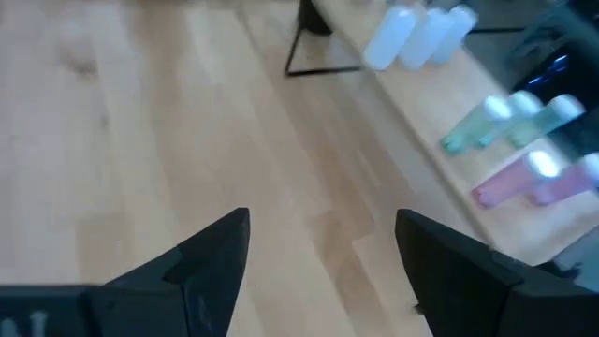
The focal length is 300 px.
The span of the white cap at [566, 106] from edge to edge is three centimetres.
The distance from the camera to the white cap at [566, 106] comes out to thirty-one centimetres.
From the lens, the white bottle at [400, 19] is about thirty centimetres away.
